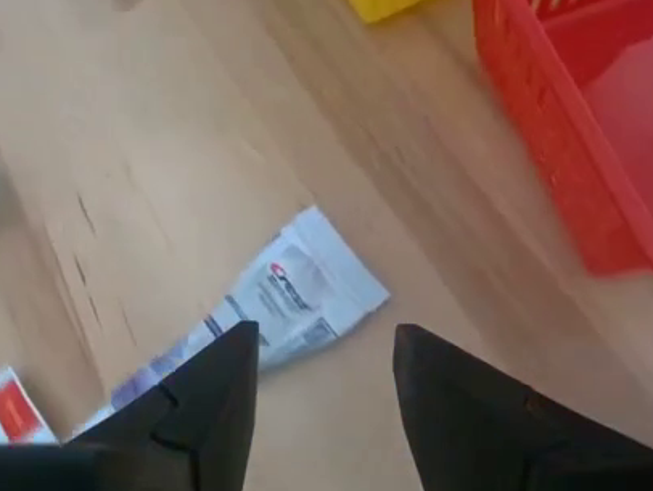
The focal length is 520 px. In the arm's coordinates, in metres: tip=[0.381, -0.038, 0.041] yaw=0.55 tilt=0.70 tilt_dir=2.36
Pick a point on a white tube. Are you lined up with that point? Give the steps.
White tube: pixel (291, 298)
Where the gripper would land, going straight down: (355, 368)
Offset right in the image ≈ -0.017 m
Offset up in the image ≈ 0.019 m
Image right, in the arm's axes = (cos(yaw), sin(yaw)) = (cos(0.55), sin(0.55)) = (0.853, 0.523)
Image up, in the arm's axes = (-sin(yaw), cos(yaw)) = (-0.523, 0.853)
Move = offset right × image right + offset up × image up = -0.017 × (0.853, 0.523) + 0.019 × (-0.523, 0.853) = (-0.024, 0.007) m
New position = tip + move = (0.381, -0.038) + (-0.024, 0.007) = (0.357, -0.031) m
Distance to move = √((-0.024)² + 0.007²) = 0.025 m
Lined up (within 0.02 m)? 0.025 ≥ 0.02, so no
